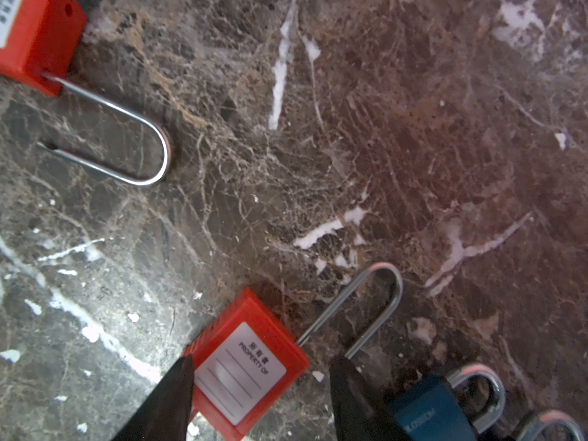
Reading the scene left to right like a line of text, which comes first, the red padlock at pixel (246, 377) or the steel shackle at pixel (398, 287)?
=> the red padlock
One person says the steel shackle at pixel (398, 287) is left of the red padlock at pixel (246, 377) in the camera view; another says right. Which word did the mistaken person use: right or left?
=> left
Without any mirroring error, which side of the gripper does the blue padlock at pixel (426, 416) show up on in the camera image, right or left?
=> right
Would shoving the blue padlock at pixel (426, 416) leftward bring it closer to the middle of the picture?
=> yes
